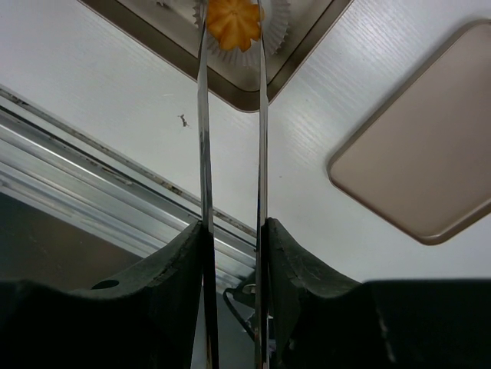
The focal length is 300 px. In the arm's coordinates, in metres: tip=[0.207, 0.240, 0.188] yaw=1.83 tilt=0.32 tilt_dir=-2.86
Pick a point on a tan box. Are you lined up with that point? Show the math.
Tan box: pixel (177, 54)
Spot straight below the gripper: (242, 115)
Offset right in the picture ≈ -0.049 m
Offset up in the picture ≈ 0.060 m
Picture right, in the arm's axes = (cos(yaw), sin(yaw)) = (cos(1.83), sin(1.83)) = (-0.256, 0.967)
Picture up, in the arm's axes = (-sin(yaw), cos(yaw)) = (-0.967, -0.256)
Move = offset right × picture right + offset up × picture up = -0.049 × (-0.256, 0.967) + 0.060 × (-0.967, -0.256) = (-0.045, -0.063) m
New position = tip + move = (0.207, 0.240) + (-0.045, -0.063) = (0.162, 0.177) m
Length of the move = √((-0.045)² + (-0.063)²) = 0.077 m
Lined up (within 0.02 m)? 0.077 ≥ 0.02, so no
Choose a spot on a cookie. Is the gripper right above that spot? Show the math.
Cookie: pixel (233, 21)
Spot straight below the gripper: (242, 115)
Offset right in the picture ≈ -0.003 m
Offset up in the picture ≈ 0.083 m
Picture right, in the arm's axes = (cos(yaw), sin(yaw)) = (cos(1.83), sin(1.83)) = (-0.256, 0.967)
Picture up, in the arm's axes = (-sin(yaw), cos(yaw)) = (-0.967, -0.256)
Move = offset right × picture right + offset up × picture up = -0.003 × (-0.256, 0.967) + 0.083 × (-0.967, -0.256) = (-0.079, -0.024) m
New position = tip + move = (0.207, 0.240) + (-0.079, -0.024) = (0.128, 0.216) m
Length of the move = √((-0.079)² + (-0.024)²) = 0.083 m
Lined up (within 0.02 m)? 0.083 ≥ 0.02, so no
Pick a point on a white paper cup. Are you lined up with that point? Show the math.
White paper cup: pixel (278, 24)
Spot straight below the gripper: (242, 115)
Offset right in the picture ≈ 0.029 m
Offset up in the picture ≈ 0.079 m
Picture right, in the arm's axes = (cos(yaw), sin(yaw)) = (cos(1.83), sin(1.83)) = (-0.256, 0.967)
Picture up, in the arm's axes = (-sin(yaw), cos(yaw)) = (-0.967, -0.256)
Move = offset right × picture right + offset up × picture up = 0.029 × (-0.256, 0.967) + 0.079 × (-0.967, -0.256) = (-0.084, 0.008) m
New position = tip + move = (0.207, 0.240) + (-0.084, 0.008) = (0.123, 0.248) m
Length of the move = √((-0.084)² + 0.008²) = 0.084 m
Lined up (within 0.02 m)? 0.084 ≥ 0.02, so no
